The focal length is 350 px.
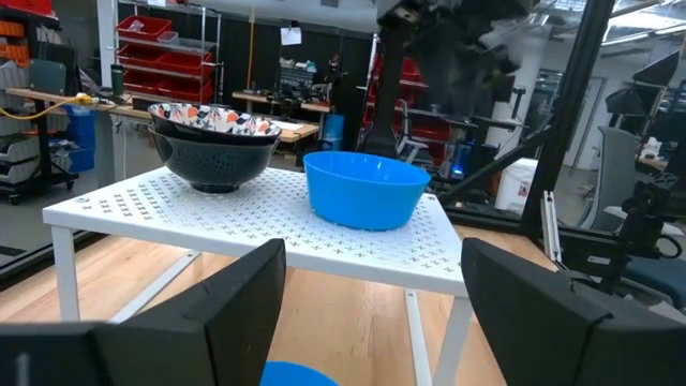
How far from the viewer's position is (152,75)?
3.51 m

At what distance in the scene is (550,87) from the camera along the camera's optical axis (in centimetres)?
338.6

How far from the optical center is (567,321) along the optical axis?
6.4 centimetres

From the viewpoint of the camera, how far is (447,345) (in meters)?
0.26

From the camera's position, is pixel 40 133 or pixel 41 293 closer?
pixel 41 293

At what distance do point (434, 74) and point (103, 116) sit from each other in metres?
2.55

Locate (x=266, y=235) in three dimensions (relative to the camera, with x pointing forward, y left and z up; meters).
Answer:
(0.257, 0.059, -0.029)

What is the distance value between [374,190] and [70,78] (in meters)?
2.49

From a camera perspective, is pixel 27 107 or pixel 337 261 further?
pixel 27 107

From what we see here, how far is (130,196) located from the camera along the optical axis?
0.936 feet

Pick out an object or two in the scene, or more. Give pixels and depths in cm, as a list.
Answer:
- floral mini bowl [212, 136]: 28.0 cm

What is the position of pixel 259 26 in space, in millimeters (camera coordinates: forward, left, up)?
(3418, 852, 1686)

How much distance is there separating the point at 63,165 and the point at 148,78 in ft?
4.57

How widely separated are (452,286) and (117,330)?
0.740ft

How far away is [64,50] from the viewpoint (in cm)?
200.0

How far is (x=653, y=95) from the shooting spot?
112.50 inches

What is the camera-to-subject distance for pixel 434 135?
3.42m

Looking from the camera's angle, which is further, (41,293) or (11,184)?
(11,184)
